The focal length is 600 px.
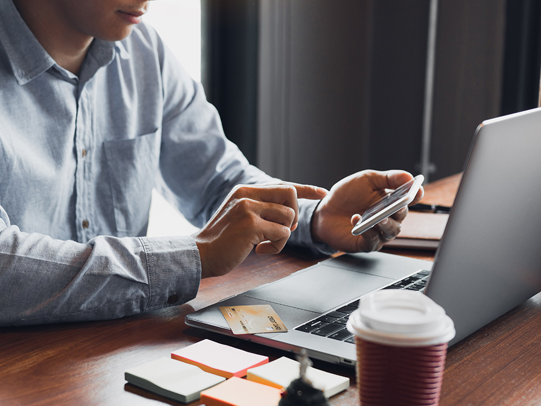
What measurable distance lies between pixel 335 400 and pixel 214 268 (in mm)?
351

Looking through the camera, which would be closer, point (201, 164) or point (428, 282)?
point (428, 282)

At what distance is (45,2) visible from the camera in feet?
3.73

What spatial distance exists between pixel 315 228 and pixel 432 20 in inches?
97.5

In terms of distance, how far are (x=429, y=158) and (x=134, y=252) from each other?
2.84 meters

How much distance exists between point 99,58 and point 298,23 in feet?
4.86

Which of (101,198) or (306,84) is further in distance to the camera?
(306,84)

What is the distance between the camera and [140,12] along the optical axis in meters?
1.13

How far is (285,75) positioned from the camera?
8.23 feet

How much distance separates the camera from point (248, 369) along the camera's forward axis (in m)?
0.61

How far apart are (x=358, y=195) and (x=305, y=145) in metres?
1.58

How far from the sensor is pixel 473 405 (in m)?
0.56

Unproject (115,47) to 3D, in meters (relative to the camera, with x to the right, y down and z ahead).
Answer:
(-0.33, -0.33, 1.29)

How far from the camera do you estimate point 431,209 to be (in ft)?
4.56

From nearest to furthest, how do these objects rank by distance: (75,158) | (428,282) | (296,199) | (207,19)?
(428,282)
(296,199)
(75,158)
(207,19)

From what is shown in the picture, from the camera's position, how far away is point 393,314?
16.5 inches

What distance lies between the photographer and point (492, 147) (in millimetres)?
560

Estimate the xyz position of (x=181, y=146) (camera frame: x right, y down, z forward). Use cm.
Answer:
(-21, -13, 141)

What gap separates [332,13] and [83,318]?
2267 mm

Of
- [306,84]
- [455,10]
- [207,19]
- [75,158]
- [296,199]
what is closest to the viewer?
[296,199]

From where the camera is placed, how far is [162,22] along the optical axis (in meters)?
2.27

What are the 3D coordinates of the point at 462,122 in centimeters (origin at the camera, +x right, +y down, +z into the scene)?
(106, -45, 332)

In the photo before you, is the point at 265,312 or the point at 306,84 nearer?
the point at 265,312
